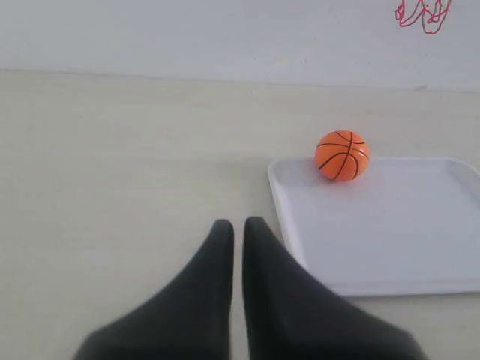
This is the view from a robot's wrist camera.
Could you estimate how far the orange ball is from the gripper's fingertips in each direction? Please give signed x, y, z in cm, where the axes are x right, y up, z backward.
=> (11.4, 4.0, -28.9)
